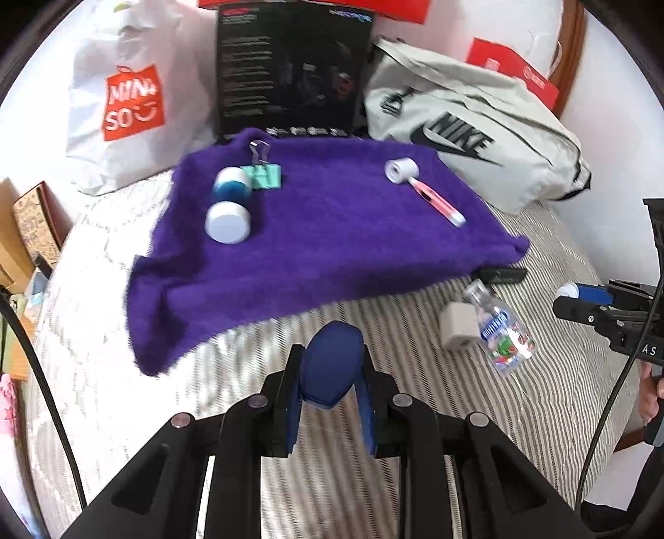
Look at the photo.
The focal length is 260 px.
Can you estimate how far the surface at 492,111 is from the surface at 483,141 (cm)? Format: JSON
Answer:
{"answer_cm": 5.8}
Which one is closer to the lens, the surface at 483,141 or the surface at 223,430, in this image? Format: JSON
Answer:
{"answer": "surface at 223,430"}
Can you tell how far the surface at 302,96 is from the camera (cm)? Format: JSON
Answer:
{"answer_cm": 28.9}
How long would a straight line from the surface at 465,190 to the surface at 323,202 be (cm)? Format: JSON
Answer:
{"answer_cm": 17.9}
